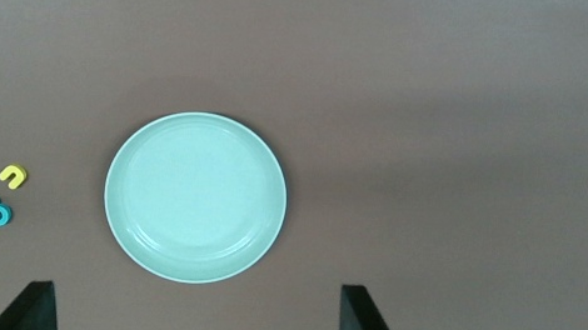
lateral correction for the blue plate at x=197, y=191 (centimeters; count right as positive)	-3
forward distance from the gripper tips along the tool axis to the blue plate (centimeters)	38
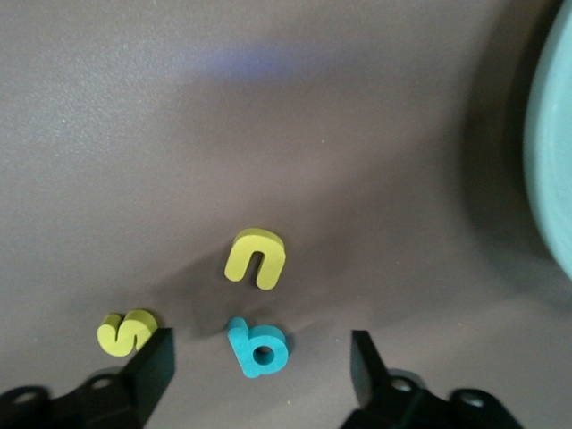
lateral correction for the blue plate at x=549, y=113 (centimeters; positive means right)	+10
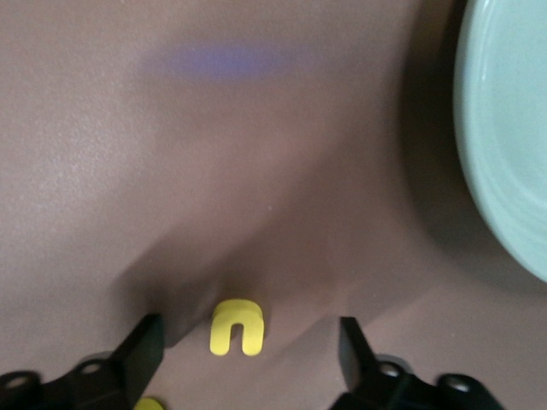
lateral correction for the blue plate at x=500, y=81 (centimeters; use signs: + is right)	+10
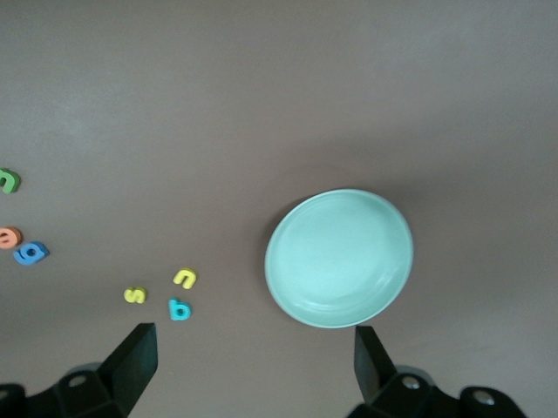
lateral correction for the blue plate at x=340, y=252 (centimeters; use signs: + is right)	+10
